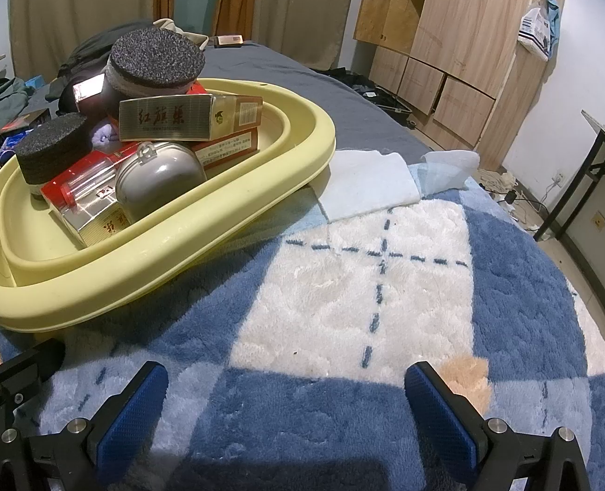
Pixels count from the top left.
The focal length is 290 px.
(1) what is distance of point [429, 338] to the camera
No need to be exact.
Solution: 0.12m
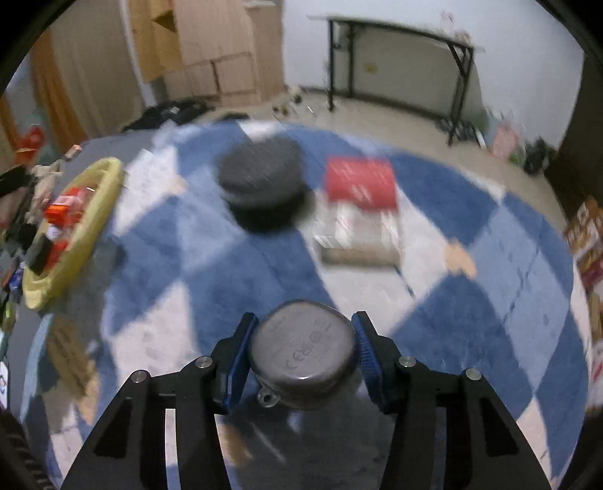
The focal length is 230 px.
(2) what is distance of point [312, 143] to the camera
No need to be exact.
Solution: 0.25m
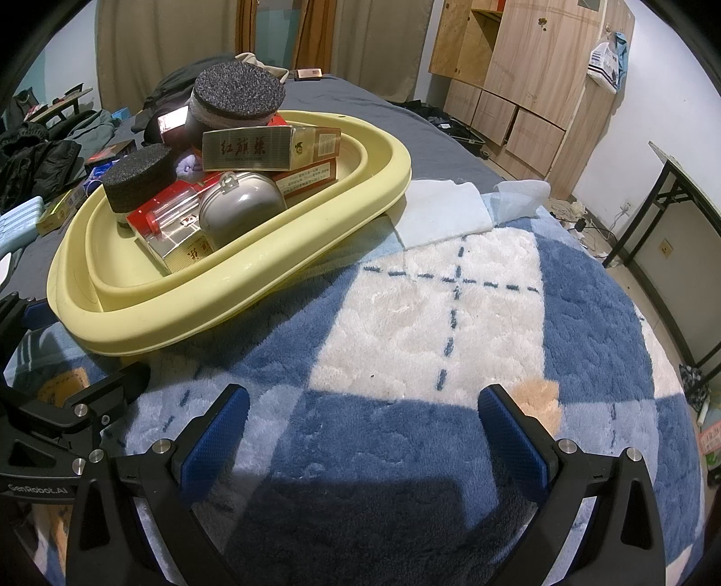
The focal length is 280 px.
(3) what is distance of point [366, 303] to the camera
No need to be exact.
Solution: 0.14m
